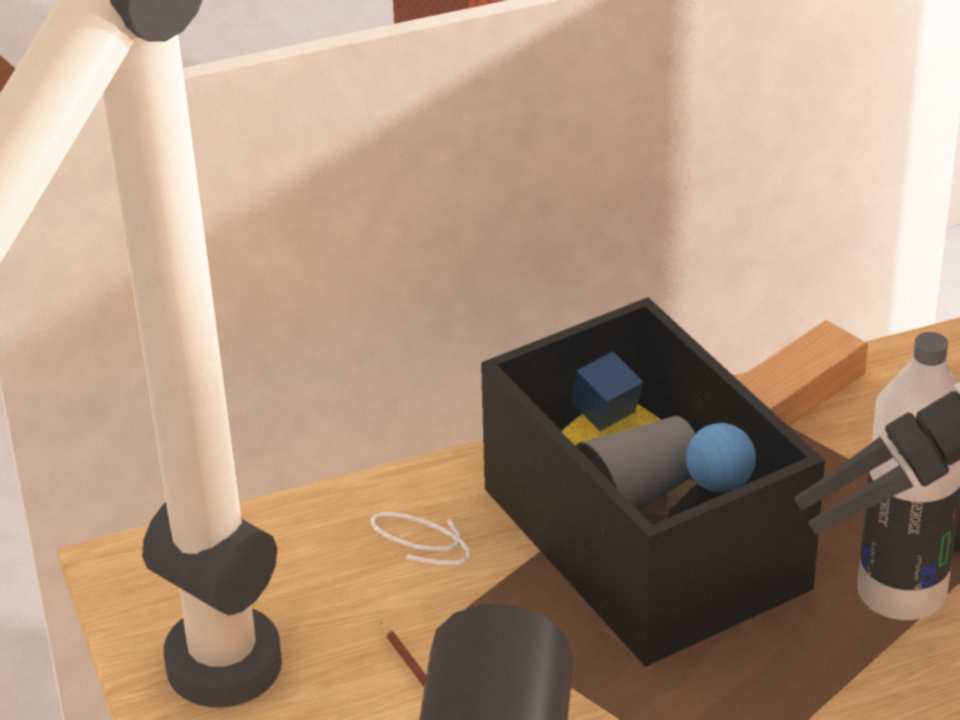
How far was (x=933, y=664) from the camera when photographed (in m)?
2.33

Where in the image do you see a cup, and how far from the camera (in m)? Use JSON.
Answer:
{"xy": [643, 459], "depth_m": 2.354}

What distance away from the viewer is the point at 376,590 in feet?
7.98

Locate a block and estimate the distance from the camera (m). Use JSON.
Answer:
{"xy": [808, 371], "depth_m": 2.608}

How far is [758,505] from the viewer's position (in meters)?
2.29

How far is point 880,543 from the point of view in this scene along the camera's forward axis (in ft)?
7.66

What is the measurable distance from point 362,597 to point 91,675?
1.843 feet

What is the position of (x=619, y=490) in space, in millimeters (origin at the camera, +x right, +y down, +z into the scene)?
(133, 125, 2336)

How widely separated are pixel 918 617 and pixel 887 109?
0.66 metres

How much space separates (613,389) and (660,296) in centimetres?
39.6

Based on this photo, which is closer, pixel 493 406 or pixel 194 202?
pixel 194 202

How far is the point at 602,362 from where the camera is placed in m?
2.46

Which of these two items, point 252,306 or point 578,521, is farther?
point 252,306

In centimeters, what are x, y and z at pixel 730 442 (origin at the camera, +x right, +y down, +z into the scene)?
(23.9, 7.9, 232.9)

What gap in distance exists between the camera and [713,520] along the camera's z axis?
2.27m

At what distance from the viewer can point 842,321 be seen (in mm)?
2939

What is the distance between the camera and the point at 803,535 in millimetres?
2357

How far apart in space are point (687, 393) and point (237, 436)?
21.06 inches
